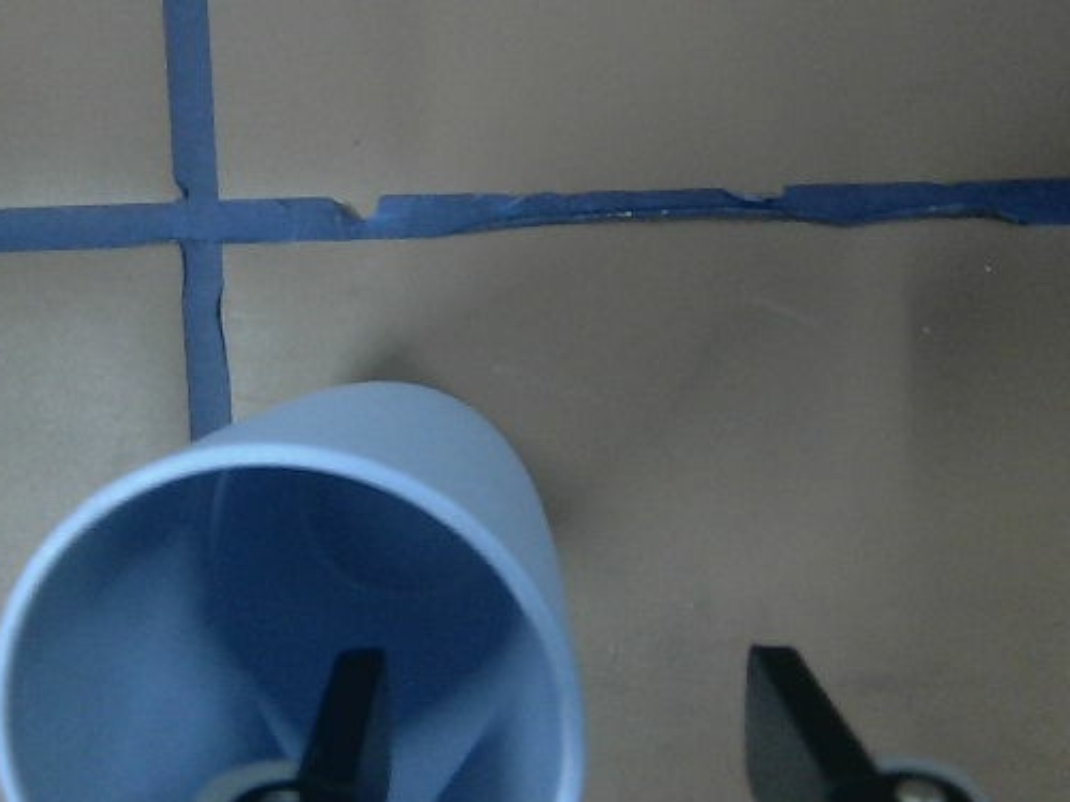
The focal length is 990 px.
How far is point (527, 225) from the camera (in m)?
0.22
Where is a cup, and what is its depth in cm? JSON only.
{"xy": [401, 471], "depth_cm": 12.9}
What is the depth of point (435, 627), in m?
0.22
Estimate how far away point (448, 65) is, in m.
0.21
